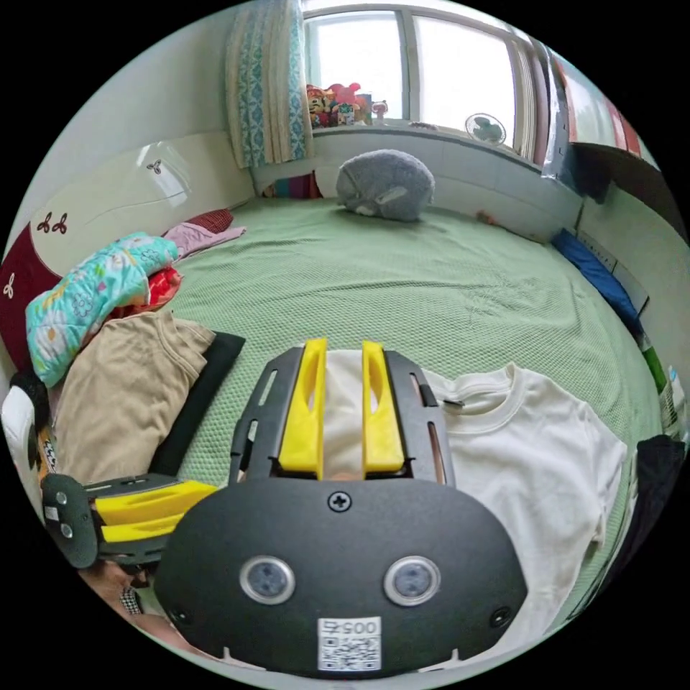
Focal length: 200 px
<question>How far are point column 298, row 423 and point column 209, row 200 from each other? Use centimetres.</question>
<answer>roughly 128.8 cm</answer>
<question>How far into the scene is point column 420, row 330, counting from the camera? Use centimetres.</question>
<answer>Close to 27.1 cm.</answer>
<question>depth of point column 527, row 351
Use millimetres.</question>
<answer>It's about 236 mm away.</answer>
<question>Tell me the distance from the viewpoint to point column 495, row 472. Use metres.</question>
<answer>I'd say 0.146 m.</answer>
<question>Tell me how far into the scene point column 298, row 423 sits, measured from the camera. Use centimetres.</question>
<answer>It's roughly 7.1 cm from the lens.</answer>
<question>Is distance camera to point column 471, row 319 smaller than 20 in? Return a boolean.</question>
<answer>True</answer>
